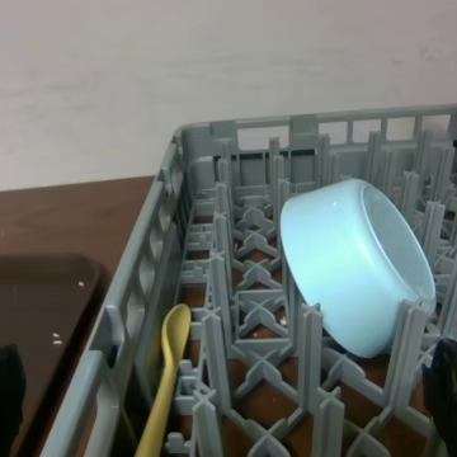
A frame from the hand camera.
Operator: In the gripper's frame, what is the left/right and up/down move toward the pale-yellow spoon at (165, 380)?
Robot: 34 millimeters left, 125 millimeters down.
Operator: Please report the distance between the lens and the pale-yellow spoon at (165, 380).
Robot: Approx. 259 millimeters.
